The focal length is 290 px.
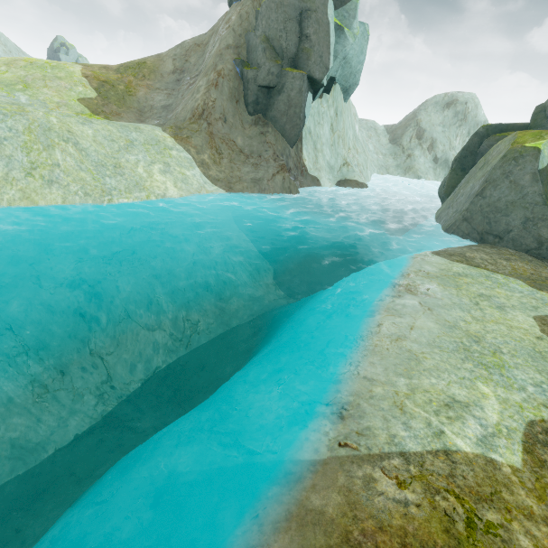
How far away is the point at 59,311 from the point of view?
11159 mm

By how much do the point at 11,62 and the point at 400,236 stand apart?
33879mm

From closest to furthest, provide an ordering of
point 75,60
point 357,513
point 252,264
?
point 357,513 → point 252,264 → point 75,60

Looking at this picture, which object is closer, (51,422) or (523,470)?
(523,470)

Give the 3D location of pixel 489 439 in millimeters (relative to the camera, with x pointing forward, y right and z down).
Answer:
(4598, 3463, 2656)

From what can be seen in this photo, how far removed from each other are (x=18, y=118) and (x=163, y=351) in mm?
13044

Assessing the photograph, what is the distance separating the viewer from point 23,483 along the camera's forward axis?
346 inches

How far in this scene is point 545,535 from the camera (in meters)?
3.40

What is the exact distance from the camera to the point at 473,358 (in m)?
6.54

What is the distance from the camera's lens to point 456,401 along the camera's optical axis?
17.4ft

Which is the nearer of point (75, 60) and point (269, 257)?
point (269, 257)

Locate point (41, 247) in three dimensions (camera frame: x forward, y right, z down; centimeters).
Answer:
(1216, -976, -109)

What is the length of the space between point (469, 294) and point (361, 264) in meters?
13.5

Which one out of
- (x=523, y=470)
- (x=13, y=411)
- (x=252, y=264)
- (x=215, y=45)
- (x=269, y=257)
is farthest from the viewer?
(x=215, y=45)

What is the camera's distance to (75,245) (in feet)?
42.1

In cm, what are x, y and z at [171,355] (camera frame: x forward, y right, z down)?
(1380, -488, 390)

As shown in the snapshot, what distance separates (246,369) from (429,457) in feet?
15.8

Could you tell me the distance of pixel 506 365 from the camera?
6.49 meters

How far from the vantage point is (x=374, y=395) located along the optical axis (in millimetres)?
5397

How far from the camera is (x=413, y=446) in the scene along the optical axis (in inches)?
172

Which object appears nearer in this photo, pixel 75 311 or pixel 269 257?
pixel 75 311

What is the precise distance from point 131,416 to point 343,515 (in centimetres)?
1049

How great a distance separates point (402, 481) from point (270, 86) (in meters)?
25.1
